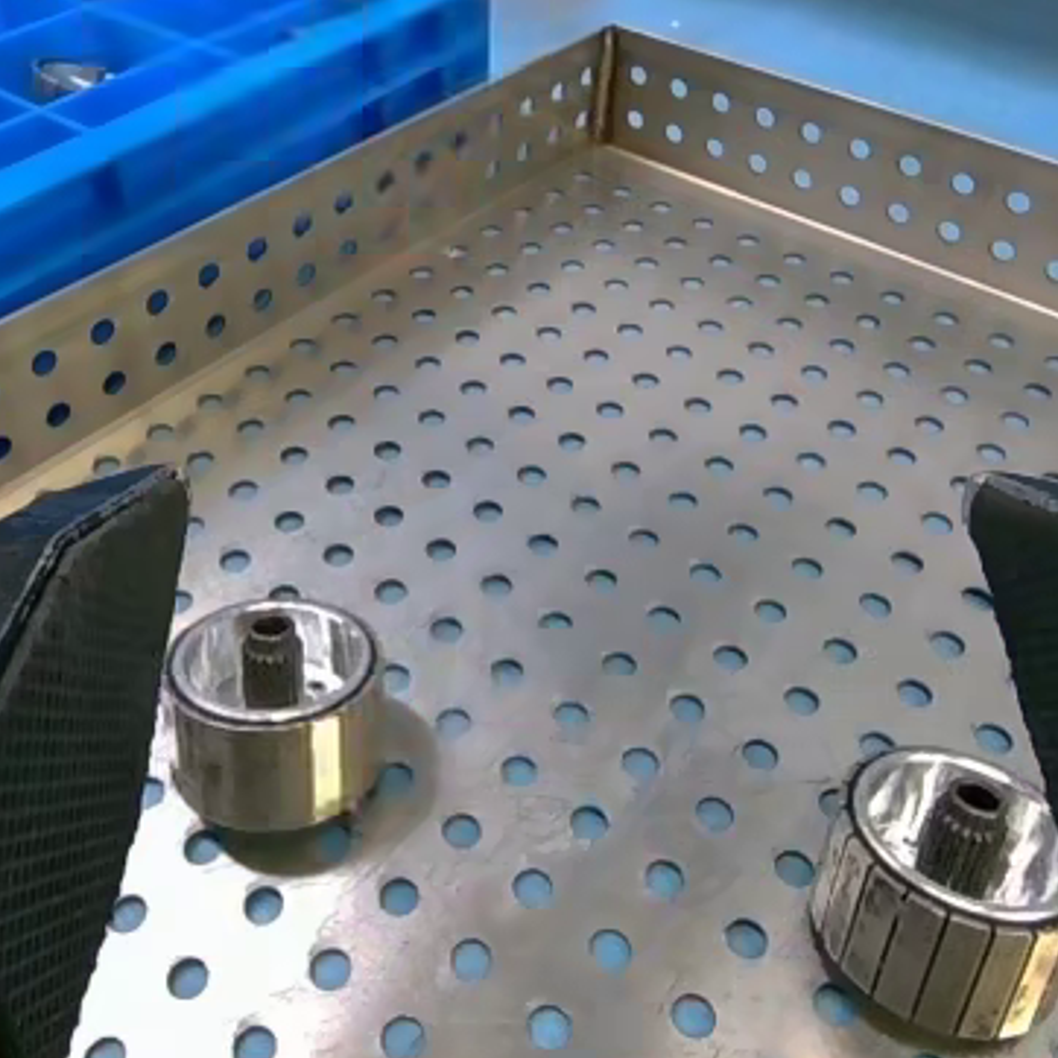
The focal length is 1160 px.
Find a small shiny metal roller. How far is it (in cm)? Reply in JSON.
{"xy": [954, 913], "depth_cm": 15.6}
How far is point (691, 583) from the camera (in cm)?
23.5
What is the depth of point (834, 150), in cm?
33.5
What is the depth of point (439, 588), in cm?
23.4
